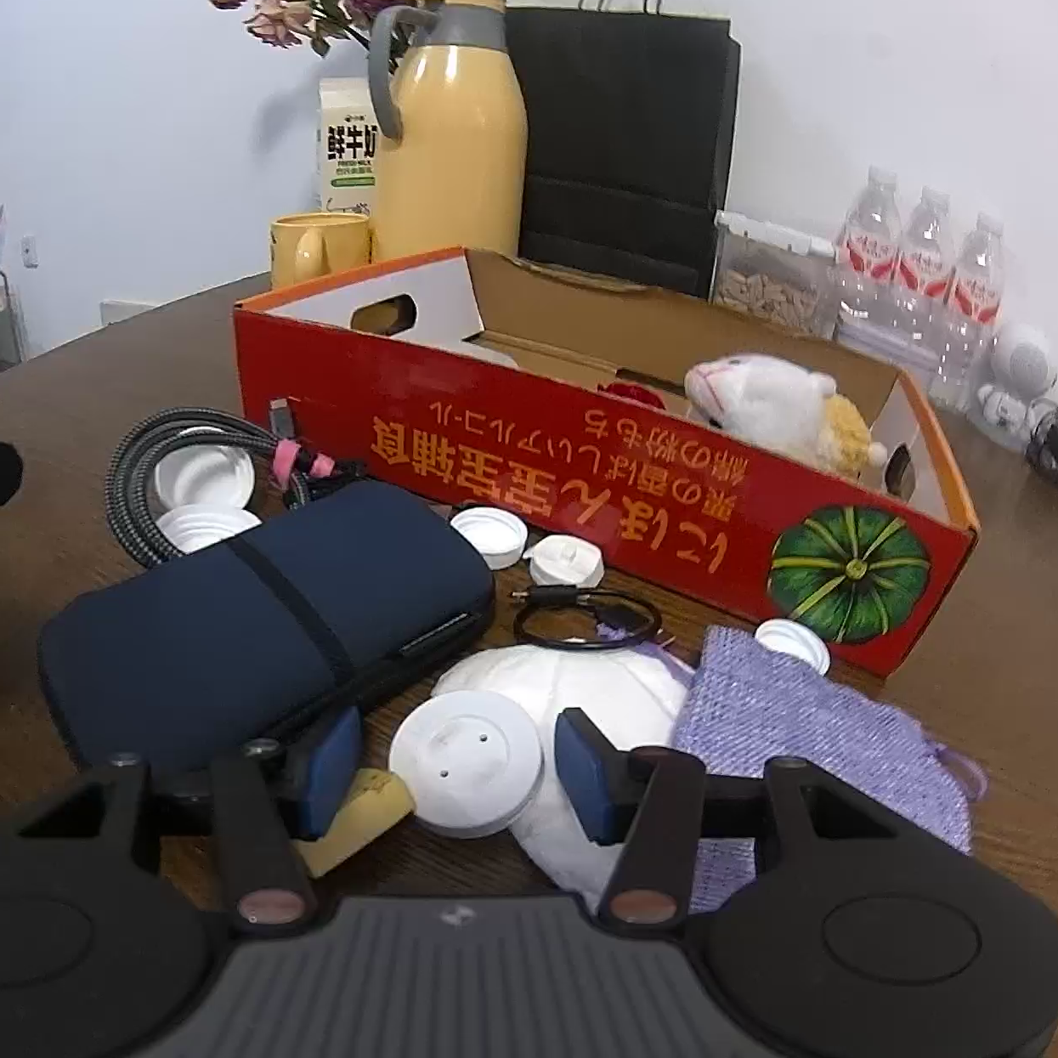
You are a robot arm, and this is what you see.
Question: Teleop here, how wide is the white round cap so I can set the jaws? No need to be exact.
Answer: 0.03m

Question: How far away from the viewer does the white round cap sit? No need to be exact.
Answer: 0.13m

